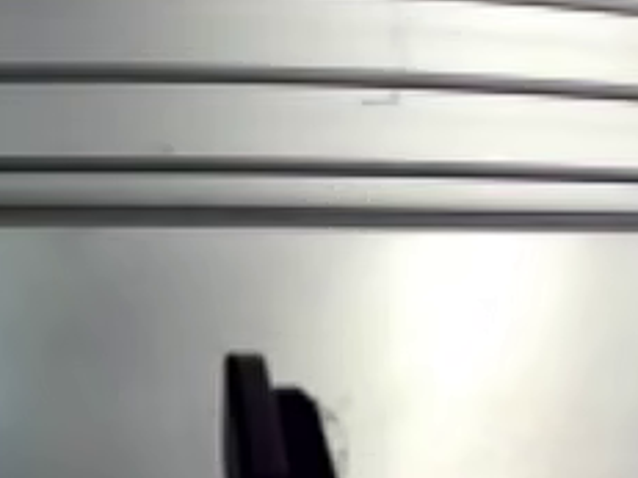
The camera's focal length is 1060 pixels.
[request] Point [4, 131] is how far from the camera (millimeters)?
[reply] Around 530 millimeters.
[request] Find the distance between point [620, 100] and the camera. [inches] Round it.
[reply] Around 23 inches.
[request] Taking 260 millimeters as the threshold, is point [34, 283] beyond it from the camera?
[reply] Yes.
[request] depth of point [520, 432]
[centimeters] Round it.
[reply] Around 65 centimeters.
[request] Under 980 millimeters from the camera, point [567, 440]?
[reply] Yes.
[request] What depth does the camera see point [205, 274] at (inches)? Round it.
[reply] Around 23 inches.
